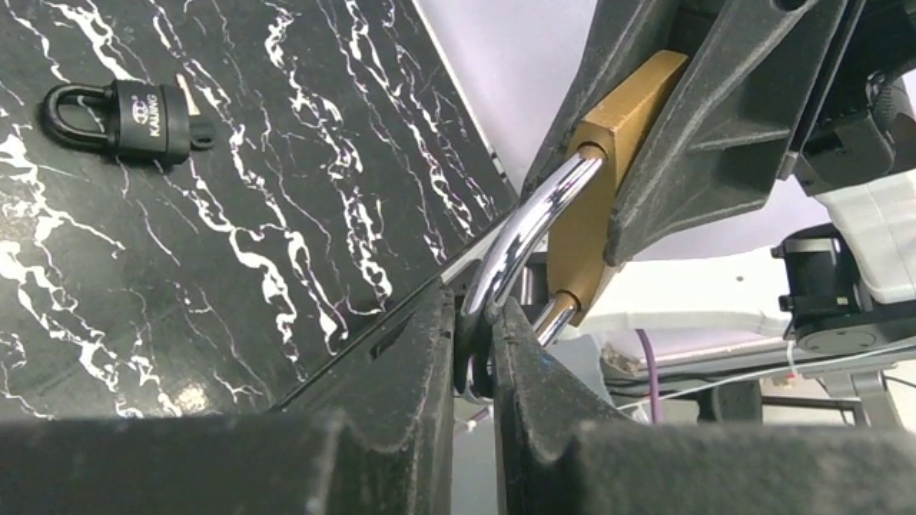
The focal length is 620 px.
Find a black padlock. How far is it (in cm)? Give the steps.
Location: (155, 128)
Edges: (46, 126), (204, 119)
Apparent size = √((204 - 46)² + (126 - 119)²) = 158 px
Physical size ≈ 11.0 cm
Depth = focal length · physical size / apparent size = 620 · 11.0 / 158 = 43.2 cm
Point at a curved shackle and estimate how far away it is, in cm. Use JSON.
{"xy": [527, 228], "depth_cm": 13.9}
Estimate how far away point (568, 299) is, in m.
0.165
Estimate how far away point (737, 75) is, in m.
0.153
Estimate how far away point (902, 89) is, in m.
0.277
